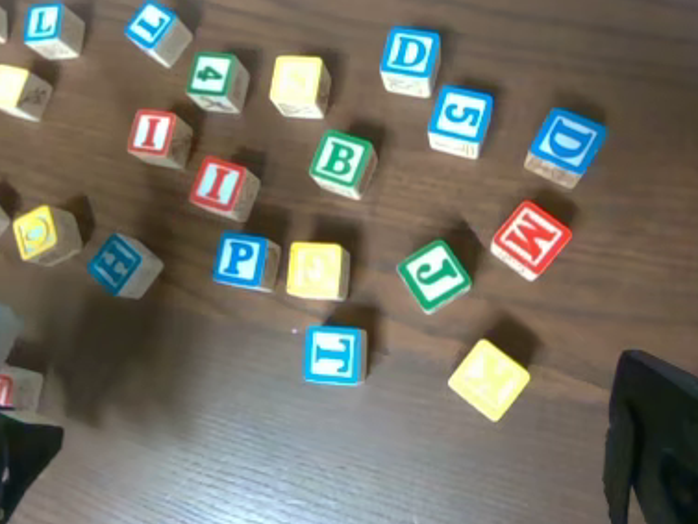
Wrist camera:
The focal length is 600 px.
Quick check: fingertips to the block near (532, 239), along the approach axis, how far? Answer: 8.2 inches
Quick check: fingertips to the yellow cube near (489, 378), along the approach axis, how far? Answer: 6.7 inches
In which lateral direction, left or right, does the block near (532, 239) sit relative to the gripper? Answer: Right
